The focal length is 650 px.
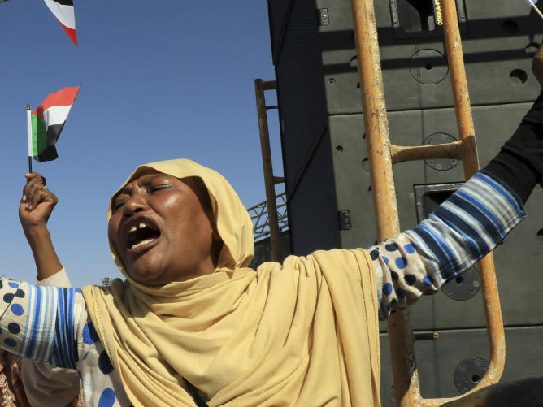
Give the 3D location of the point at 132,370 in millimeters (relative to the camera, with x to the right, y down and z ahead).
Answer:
(-327, 395, 1540)

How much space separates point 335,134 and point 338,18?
51cm

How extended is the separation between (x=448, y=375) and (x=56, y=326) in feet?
5.05

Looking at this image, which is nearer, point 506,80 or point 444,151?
point 444,151

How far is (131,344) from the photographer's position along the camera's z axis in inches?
61.9

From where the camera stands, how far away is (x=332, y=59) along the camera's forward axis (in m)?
2.73

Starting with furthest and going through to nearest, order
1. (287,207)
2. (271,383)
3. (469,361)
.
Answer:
(287,207) → (469,361) → (271,383)

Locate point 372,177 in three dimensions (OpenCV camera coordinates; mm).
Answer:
(294, -76, 1916)

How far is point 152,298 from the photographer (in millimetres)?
1695

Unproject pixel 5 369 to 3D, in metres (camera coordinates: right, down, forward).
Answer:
(-0.91, 0.57, 2.22)

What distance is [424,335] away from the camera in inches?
80.7

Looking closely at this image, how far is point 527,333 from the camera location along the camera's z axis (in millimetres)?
2518

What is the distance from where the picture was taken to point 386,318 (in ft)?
5.66

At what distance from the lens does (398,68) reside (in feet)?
8.92

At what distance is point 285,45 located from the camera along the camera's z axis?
3758mm

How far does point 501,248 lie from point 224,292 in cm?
137

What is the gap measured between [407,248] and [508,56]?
4.68ft

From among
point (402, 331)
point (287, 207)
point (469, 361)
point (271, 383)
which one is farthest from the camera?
point (287, 207)

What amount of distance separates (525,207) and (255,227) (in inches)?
414

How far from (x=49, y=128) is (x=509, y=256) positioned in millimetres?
1890

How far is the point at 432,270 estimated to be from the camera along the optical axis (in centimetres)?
161

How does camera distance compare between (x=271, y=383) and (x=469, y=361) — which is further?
(x=469, y=361)
